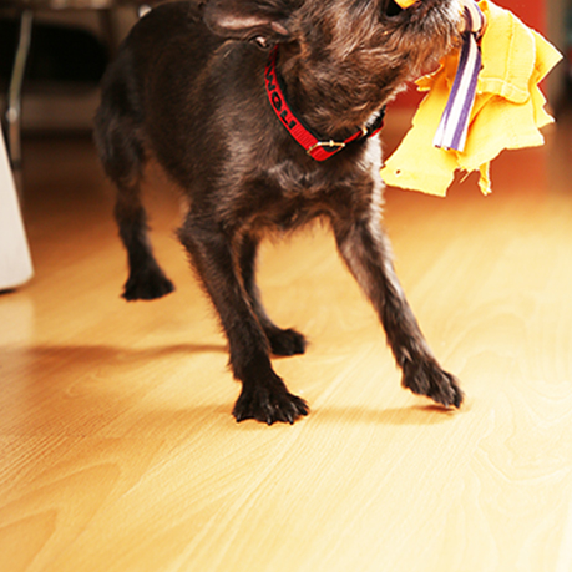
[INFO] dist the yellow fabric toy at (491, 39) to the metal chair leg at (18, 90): 96 cm
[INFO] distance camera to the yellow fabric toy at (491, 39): 77 cm
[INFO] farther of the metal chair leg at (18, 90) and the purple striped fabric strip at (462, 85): the metal chair leg
